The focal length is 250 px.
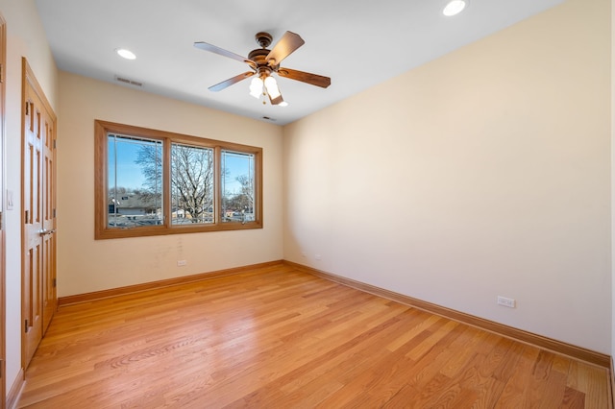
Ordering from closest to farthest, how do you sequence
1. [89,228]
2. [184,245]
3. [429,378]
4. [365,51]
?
[429,378], [365,51], [89,228], [184,245]

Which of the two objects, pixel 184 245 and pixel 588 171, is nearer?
pixel 588 171

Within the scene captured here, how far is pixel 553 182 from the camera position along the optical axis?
216 cm

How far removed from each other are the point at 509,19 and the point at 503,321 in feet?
9.14

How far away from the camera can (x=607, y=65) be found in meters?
1.92

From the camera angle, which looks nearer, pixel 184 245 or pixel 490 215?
pixel 490 215

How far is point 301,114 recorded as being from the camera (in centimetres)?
464

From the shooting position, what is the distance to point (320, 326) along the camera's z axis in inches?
103

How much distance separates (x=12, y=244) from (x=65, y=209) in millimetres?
1894

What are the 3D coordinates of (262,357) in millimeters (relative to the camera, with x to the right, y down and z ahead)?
(-367, 1261, 2084)

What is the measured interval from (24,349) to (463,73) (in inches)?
177

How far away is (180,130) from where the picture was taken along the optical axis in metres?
4.01

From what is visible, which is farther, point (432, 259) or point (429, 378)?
point (432, 259)

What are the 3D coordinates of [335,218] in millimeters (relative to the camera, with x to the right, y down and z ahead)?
(470, 231, 4199)

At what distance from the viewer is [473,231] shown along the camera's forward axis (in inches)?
103

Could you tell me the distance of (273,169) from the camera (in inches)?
205

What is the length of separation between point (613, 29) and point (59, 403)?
4508 millimetres

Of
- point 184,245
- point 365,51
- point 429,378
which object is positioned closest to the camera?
point 429,378

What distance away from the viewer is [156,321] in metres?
2.74

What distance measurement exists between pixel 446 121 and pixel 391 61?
935 millimetres

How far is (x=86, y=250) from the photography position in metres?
3.27

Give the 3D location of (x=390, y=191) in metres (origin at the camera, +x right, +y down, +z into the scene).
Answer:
(1.11, -0.17, 3.37)

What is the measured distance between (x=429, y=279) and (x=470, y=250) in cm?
60
